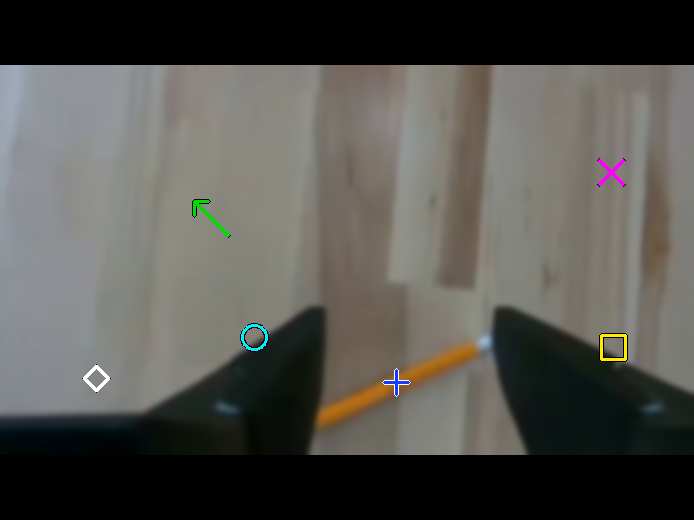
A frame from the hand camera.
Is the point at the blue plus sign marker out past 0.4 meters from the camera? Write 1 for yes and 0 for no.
0
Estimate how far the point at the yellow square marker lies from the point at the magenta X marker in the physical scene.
0.091 meters
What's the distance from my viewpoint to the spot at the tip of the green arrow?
0.210 meters
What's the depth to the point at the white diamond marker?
0.204 meters
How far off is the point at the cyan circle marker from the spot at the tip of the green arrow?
0.070 meters
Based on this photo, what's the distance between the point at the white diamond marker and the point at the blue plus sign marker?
0.135 meters
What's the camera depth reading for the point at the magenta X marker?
0.220 meters
